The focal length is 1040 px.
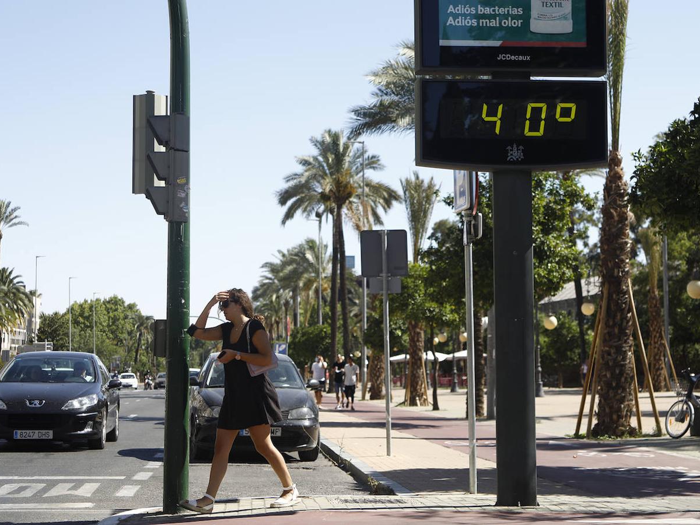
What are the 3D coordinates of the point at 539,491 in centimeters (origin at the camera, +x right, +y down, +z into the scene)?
(194, 234, 1057)

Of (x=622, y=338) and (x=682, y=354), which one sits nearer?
(x=622, y=338)

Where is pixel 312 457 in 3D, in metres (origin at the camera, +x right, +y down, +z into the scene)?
(-0.52, 2.74, 14.61)

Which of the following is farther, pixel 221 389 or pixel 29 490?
pixel 221 389

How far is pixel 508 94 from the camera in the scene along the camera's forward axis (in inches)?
326

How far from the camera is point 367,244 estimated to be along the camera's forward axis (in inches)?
558

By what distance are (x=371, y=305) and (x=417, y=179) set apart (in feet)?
53.5

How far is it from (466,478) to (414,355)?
81.5ft

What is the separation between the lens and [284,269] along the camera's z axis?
75040 mm

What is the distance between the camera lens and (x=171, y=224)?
8.41 m

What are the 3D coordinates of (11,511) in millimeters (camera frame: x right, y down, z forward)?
(-2884, 2128, 8908)

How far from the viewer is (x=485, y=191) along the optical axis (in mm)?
25504

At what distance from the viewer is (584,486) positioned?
11.3 meters

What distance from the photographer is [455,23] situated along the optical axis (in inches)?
325

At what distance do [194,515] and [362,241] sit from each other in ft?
21.9

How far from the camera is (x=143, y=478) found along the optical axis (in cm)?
1166

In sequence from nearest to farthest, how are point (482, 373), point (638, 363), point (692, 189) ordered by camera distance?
1. point (692, 189)
2. point (482, 373)
3. point (638, 363)

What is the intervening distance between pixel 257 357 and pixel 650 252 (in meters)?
45.3

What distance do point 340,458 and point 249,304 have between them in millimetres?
5934

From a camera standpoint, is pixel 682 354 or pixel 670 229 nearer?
pixel 670 229

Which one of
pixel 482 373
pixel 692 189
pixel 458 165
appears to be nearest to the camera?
pixel 458 165

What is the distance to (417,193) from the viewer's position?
4049 cm

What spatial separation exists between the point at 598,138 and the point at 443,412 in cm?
2473
